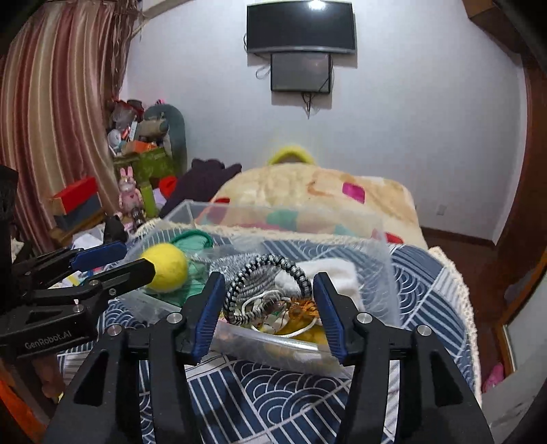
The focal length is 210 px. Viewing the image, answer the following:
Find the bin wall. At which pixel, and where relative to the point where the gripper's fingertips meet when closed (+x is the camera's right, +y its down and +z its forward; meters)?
[383, 270], offset (0.101, 0.002, 0.035)

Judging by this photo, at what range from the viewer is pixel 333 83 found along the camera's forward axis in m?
1.11

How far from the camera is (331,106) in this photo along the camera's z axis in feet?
3.93

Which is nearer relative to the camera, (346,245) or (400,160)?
(346,245)

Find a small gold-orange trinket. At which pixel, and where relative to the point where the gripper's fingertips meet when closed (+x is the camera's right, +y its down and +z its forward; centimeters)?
(301, 309), offset (2.4, 2.5, 1.8)

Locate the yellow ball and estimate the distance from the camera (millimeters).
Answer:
(166,272), 158 millimeters

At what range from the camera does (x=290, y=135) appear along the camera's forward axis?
54.55 inches

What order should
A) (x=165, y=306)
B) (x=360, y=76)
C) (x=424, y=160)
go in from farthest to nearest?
(x=424, y=160)
(x=360, y=76)
(x=165, y=306)

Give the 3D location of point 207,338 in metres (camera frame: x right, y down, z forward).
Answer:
(-0.025, 0.047, 0.078)

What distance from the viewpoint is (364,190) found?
0.68 meters

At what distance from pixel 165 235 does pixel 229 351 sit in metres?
0.16

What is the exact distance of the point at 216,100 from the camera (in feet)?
4.48

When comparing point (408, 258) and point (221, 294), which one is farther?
point (408, 258)

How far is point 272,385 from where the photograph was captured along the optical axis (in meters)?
0.14

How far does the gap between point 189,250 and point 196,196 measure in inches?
22.05

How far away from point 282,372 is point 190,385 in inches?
3.32

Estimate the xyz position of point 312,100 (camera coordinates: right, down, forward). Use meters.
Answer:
(0.305, -0.844, 1.212)

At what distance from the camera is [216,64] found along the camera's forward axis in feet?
3.95

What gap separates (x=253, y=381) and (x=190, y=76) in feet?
6.09

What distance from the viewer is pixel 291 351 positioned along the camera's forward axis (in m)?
0.12
